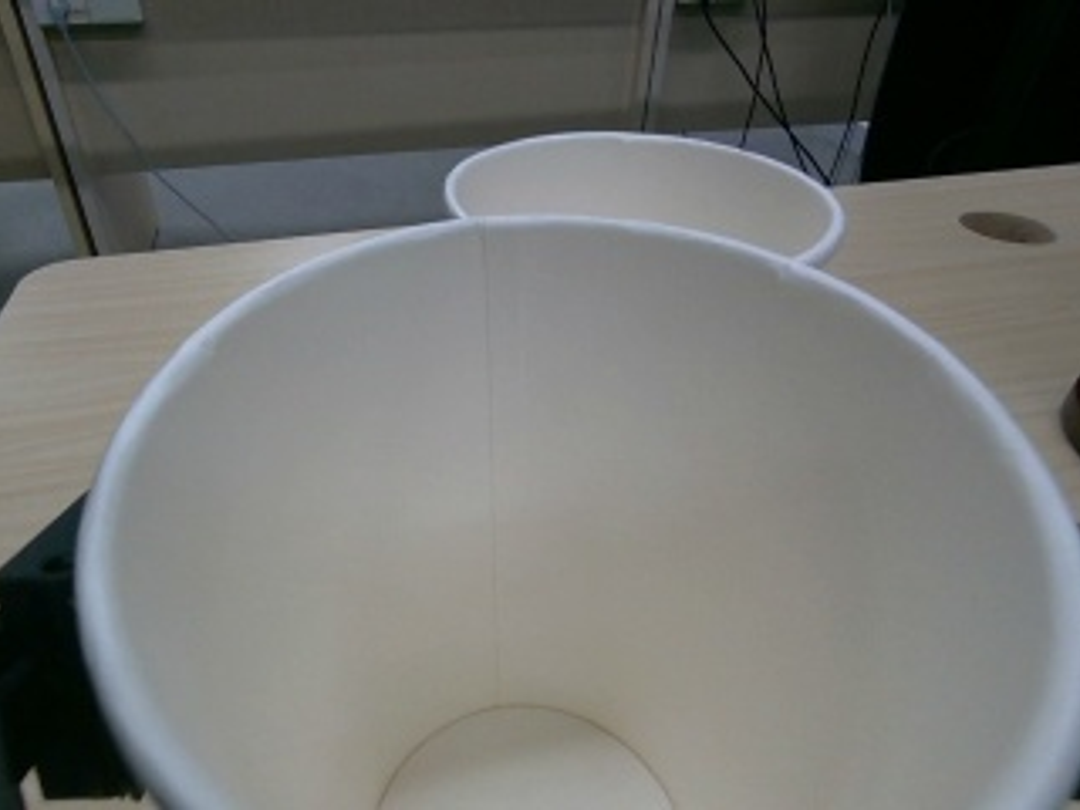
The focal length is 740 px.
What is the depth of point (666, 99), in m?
1.603
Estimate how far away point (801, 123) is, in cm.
167.6
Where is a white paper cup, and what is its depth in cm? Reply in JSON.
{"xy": [690, 183], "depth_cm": 19.5}
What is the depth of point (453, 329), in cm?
11.0
